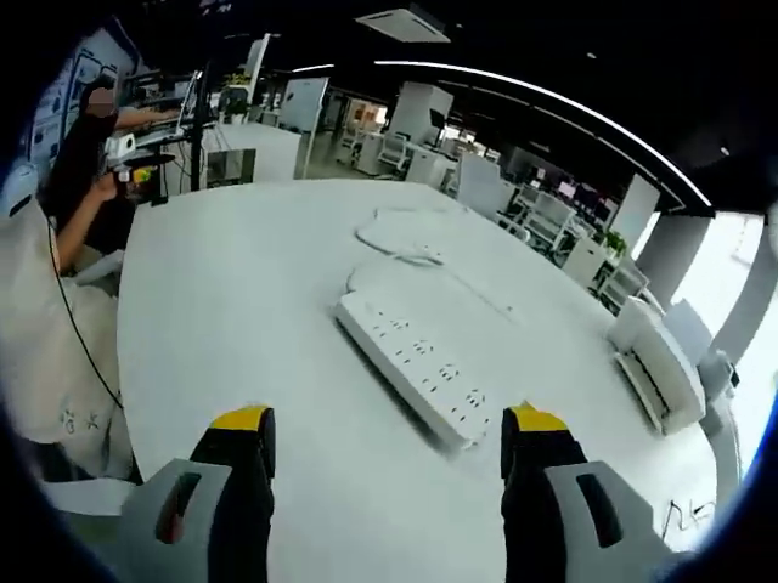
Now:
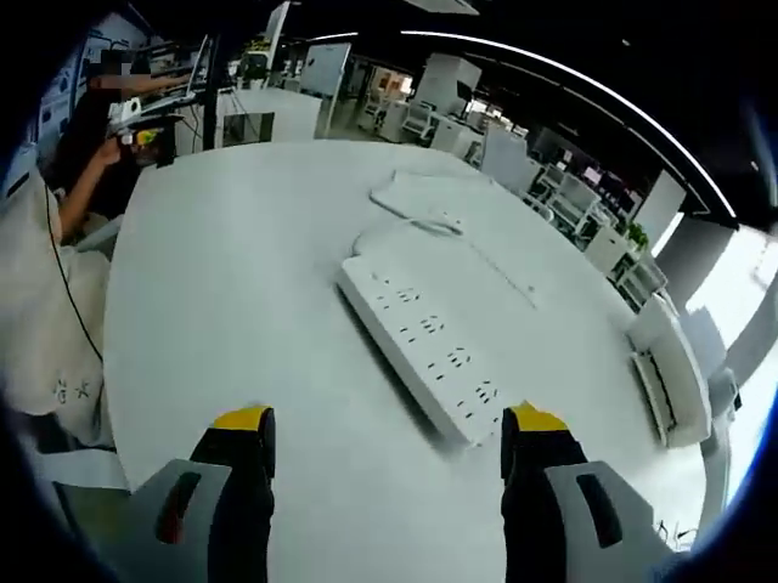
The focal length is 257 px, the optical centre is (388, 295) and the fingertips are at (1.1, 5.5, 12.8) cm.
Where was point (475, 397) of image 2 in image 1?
[466, 403]
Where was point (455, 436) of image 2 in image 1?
[452, 437]
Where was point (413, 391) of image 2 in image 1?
[411, 402]
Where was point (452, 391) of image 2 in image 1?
[446, 400]
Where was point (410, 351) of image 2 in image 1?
[406, 370]
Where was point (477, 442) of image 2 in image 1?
[472, 441]
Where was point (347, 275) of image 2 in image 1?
[345, 309]
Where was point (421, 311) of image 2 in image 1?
[412, 336]
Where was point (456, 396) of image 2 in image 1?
[449, 404]
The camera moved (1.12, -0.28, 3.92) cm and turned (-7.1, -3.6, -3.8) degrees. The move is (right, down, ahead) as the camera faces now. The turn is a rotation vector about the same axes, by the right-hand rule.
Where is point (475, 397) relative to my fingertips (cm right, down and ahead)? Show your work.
In image 1: (466, 403)
Lens distortion: too large to triangulate
Depth by eye ~ 20.0 cm
Right of the camera ~ 7.5 cm
Down from the camera ~ 8.8 cm
Offset = (right, down, depth) - fingertips = (7.5, 8.8, 20.0) - (1.1, 5.5, 12.8) = (6.4, 3.3, 7.2) cm
Between the fingers? no
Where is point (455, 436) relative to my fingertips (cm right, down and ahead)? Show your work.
In image 1: (452, 437)
Lens distortion: too large to triangulate
Depth by eye ~ 18.0 cm
Right of the camera ~ 5.4 cm
Down from the camera ~ 11.5 cm
Offset = (right, down, depth) - fingertips = (5.4, 11.5, 18.0) - (1.1, 5.5, 12.8) = (4.3, 6.0, 5.2) cm
Between the fingers? no
